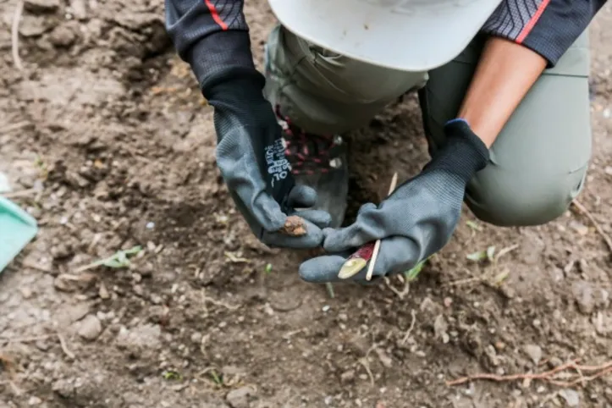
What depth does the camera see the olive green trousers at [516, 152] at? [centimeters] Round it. 121 centimeters
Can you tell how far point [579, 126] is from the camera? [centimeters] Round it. 122 centimeters
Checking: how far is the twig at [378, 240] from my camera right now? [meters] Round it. 1.10 meters
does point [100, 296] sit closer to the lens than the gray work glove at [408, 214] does nope
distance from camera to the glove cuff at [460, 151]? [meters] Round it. 1.13 meters
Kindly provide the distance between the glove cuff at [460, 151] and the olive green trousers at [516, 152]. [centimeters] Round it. 11 centimeters
